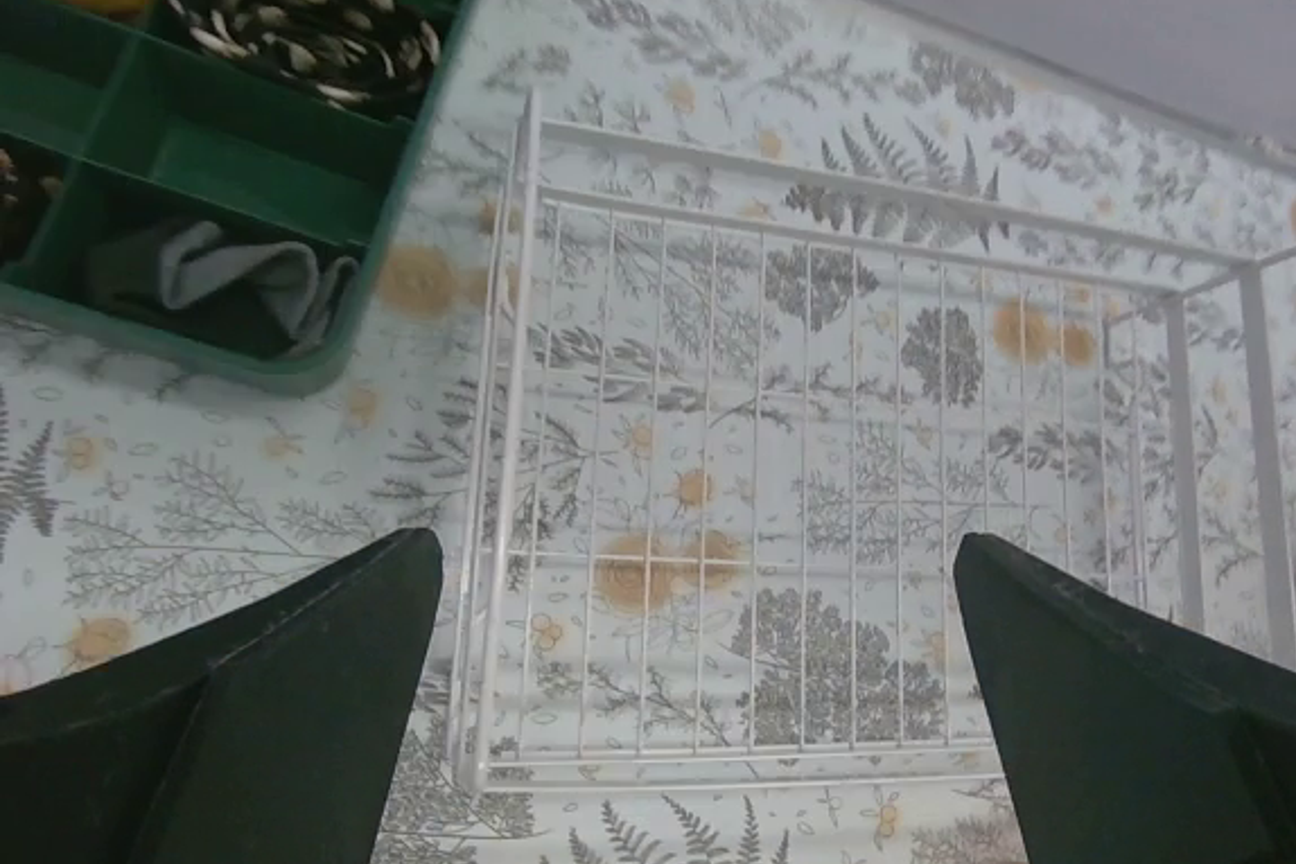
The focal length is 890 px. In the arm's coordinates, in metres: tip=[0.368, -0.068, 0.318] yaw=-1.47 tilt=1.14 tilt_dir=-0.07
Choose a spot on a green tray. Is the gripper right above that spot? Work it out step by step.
Green tray: pixel (136, 122)
Going straight down, the gripper lands at: (485, 617)
Offset right in the image ≈ -0.165 m
Offset up in the image ≈ 0.201 m
Image right, in the arm's axes = (cos(yaw), sin(yaw)) = (cos(-1.47), sin(-1.47)) = (0.101, -0.995)
Image up, in the arm's axes = (-sin(yaw), cos(yaw)) = (0.995, 0.101)
Move = offset right × image right + offset up × image up = -0.165 × (0.101, -0.995) + 0.201 × (0.995, 0.101) = (0.183, 0.184) m
Target = tip + move = (0.368, -0.068) + (0.183, 0.184) = (0.551, 0.116) m
Distance to move = √(0.183² + 0.184²) = 0.260 m
Lined up (within 0.02 m)? 0.260 ≥ 0.02, so no
